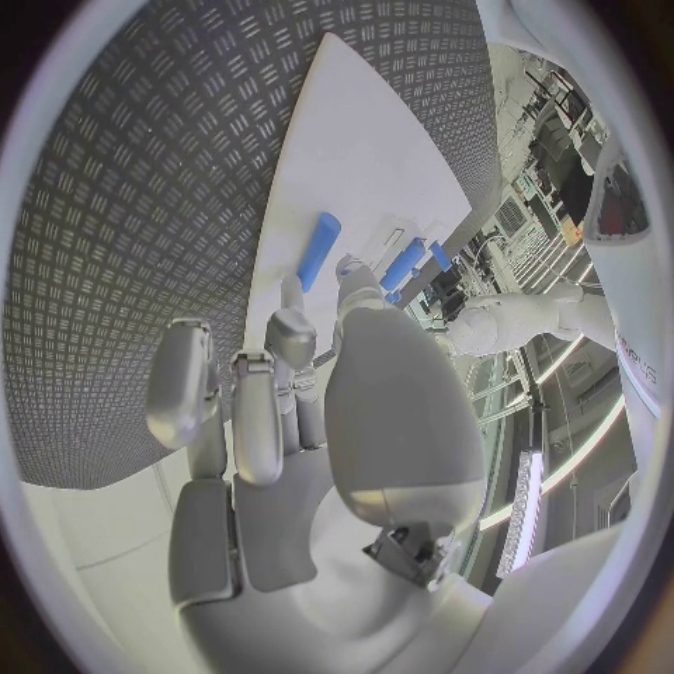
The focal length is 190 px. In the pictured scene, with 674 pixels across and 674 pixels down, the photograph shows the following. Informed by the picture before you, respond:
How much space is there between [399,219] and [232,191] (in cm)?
15.7

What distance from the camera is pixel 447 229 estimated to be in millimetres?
287

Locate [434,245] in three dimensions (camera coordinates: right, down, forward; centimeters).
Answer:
(17.1, -12.0, 27.3)

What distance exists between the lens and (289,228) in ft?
0.36

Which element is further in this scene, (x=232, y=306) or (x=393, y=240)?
(x=393, y=240)

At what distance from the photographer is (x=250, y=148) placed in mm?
62

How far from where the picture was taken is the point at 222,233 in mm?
86

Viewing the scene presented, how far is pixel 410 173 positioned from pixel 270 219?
116mm

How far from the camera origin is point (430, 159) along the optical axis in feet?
0.40

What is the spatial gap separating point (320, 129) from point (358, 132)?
0.078 ft

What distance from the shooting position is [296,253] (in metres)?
0.13

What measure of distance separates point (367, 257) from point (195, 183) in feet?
0.54

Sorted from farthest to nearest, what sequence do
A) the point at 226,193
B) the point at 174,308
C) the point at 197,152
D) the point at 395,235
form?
1. the point at 395,235
2. the point at 174,308
3. the point at 226,193
4. the point at 197,152

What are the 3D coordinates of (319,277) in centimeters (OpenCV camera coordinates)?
(-1.1, -4.4, 17.4)

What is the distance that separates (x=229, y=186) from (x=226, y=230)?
2.1cm

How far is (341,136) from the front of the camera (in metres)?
0.08

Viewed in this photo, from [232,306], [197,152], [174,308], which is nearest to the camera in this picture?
[197,152]

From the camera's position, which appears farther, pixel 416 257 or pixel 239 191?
pixel 416 257

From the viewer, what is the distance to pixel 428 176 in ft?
0.45

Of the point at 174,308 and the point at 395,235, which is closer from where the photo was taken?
the point at 174,308

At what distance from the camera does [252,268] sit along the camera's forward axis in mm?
119

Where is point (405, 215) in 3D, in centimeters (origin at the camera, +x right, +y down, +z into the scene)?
(7.5, -9.8, 17.0)
